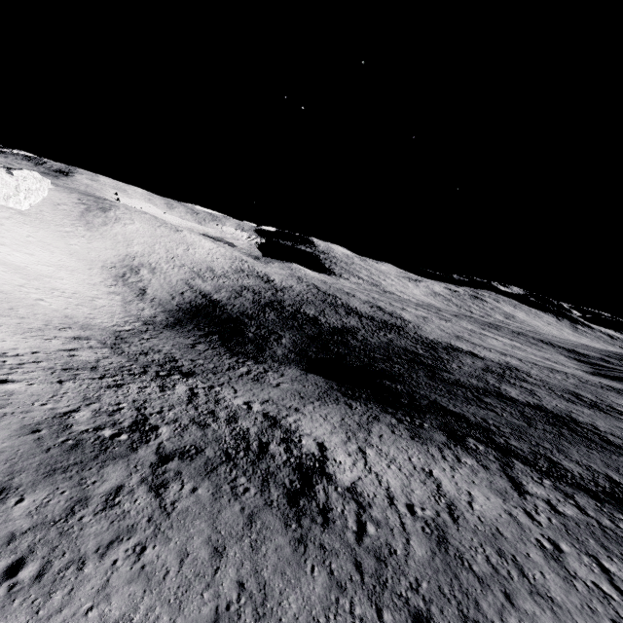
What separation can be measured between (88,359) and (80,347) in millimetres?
4870

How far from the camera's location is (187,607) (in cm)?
816

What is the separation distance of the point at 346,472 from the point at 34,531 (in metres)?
13.0

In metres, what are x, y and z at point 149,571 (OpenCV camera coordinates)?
(-4.63, 7.44, 8.90)

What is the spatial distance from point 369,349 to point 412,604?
46.1 meters

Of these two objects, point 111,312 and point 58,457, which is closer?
point 58,457

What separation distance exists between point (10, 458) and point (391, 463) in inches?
730

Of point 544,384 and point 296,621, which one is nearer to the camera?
point 296,621

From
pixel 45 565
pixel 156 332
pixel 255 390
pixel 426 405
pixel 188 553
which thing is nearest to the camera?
pixel 45 565

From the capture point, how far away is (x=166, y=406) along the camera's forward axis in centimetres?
2134

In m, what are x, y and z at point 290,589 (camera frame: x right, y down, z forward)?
(-0.63, 8.36, 9.38)

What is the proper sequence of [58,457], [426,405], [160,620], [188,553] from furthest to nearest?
[426,405], [58,457], [188,553], [160,620]

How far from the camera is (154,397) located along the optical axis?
2256 centimetres

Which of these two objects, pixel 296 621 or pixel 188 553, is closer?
pixel 296 621

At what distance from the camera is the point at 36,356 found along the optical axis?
2502cm

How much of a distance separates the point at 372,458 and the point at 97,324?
140ft

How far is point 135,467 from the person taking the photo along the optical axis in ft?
44.3

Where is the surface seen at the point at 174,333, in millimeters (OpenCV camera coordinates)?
(-22008, 3524, 50125)

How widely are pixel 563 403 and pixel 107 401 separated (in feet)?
169

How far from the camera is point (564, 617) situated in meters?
10.5

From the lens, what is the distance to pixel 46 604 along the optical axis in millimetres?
7441

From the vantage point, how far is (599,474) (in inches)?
907

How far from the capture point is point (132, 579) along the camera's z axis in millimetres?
8562
